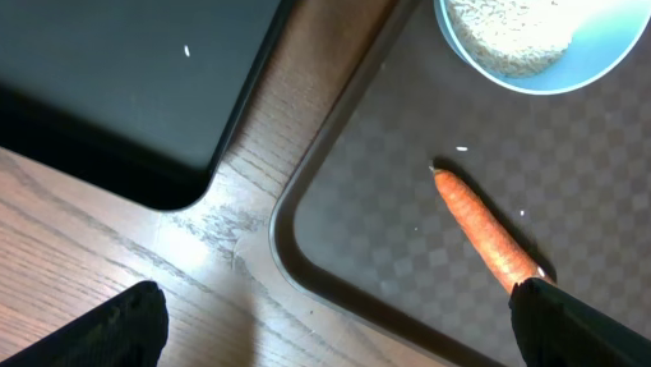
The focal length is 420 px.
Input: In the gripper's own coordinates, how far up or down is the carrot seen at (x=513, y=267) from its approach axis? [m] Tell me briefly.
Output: Move 0.109 meters down.
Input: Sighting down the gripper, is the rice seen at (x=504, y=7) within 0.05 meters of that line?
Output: no
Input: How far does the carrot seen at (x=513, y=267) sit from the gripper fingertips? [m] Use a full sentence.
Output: Measured at the fingertips, my distance to the carrot seen at (x=513, y=267) is 0.208 meters.
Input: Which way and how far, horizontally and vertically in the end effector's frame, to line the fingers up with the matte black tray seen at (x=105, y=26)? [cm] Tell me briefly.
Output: Go 13.8 centimeters to the left and 3.4 centimeters up.
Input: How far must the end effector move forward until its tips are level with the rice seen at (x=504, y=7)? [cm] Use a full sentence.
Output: Depth-wise, along the approach, the rice seen at (x=504, y=7) lies in front of the fingers by 18.6 centimeters.
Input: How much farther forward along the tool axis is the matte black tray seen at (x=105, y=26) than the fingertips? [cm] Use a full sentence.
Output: The axial distance from the jaws to the matte black tray seen at (x=105, y=26) is 18.3 centimeters.
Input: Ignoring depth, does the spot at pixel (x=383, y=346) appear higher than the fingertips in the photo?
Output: No.
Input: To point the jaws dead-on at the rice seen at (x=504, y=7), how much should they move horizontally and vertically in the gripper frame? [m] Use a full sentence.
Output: It's 0.099 meters to the right and 0.044 meters up in the gripper's frame.
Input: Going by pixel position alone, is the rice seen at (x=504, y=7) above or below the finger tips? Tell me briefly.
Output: The rice seen at (x=504, y=7) appears above the finger tips in the image.
